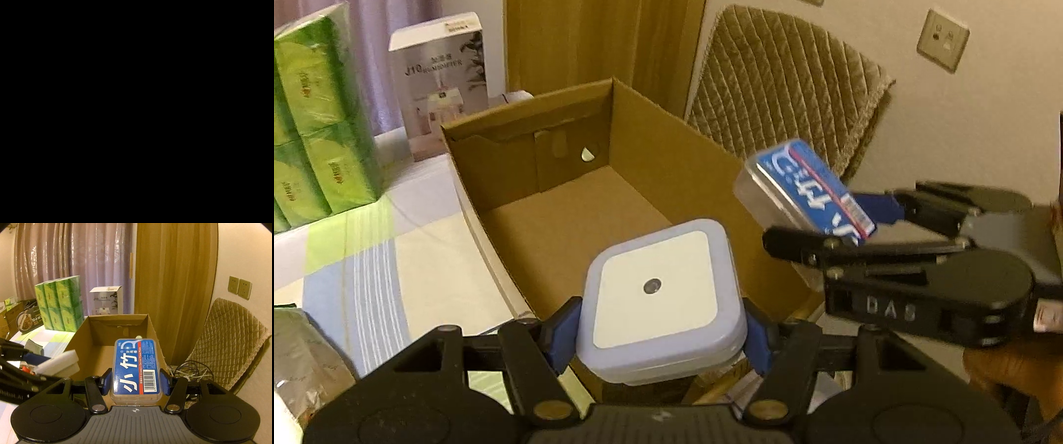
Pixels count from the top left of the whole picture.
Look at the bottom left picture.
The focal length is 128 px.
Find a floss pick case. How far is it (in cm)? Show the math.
Location: (136, 367)
Edges: (112, 371), (159, 371)
Size in pixels = 159 - 112 = 47 px
Real size ~ 4.8 cm
Depth = focal length * real size / size in pixels = 128 * 4.8 / 47 = 13.1 cm
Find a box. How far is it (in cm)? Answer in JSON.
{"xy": [95, 345], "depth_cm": 48.1}
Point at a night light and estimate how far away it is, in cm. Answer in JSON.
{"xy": [59, 364], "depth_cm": 13.2}
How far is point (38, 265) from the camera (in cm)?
110.7
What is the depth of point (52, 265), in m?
1.13
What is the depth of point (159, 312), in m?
0.74
